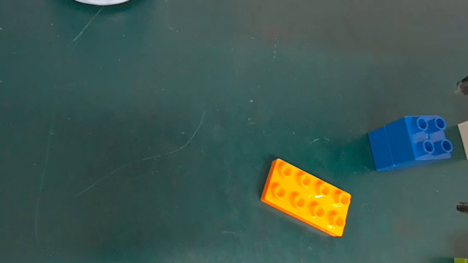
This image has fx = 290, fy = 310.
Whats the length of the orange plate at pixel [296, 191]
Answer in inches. 2.6 inches
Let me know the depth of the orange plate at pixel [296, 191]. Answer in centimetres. 21.2 centimetres
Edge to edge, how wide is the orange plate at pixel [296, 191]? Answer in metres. 0.033 metres
